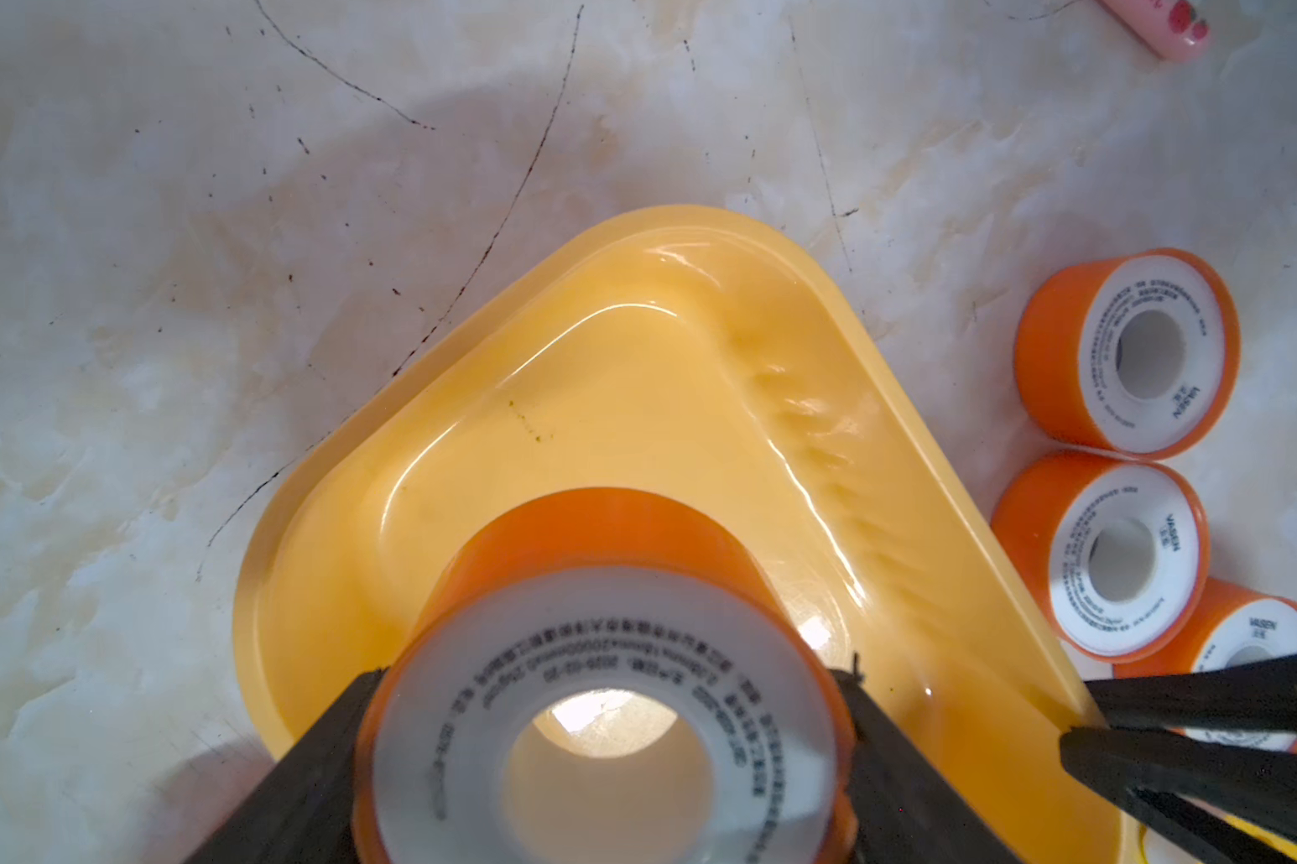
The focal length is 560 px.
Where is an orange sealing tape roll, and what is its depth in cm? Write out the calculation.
Position in the image: (602, 602)
Edge pixels: (373, 700), (841, 700)
Apparent span = 841 - 373 = 468 px
Actual span ≈ 5.9 cm
Distance from the camera = focal length × actual span / apparent span = 560 × 5.9 / 468 = 7.1 cm
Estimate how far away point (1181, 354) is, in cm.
21.2
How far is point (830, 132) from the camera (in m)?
0.194
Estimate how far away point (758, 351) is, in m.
0.179
